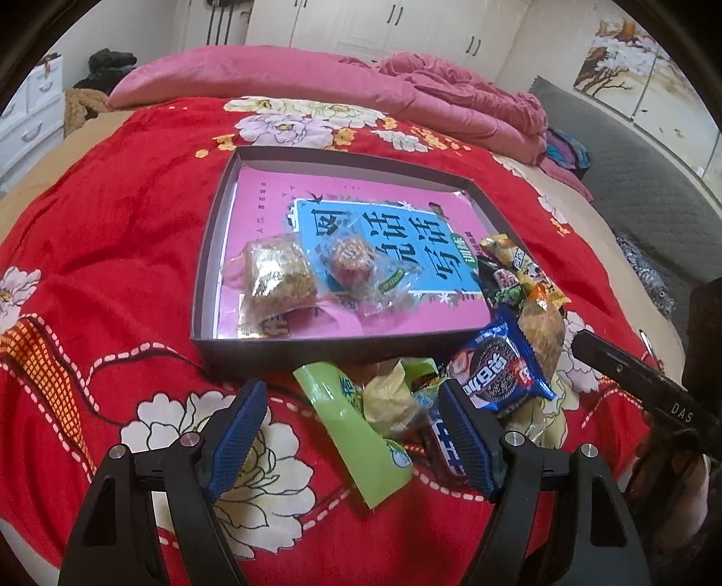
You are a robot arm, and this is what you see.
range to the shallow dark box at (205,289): 0.150 meters
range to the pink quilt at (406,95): 0.535 meters
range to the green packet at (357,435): 0.121 meters
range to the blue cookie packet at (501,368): 0.148 meters
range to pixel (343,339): 0.140 meters
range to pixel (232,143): 0.289 meters
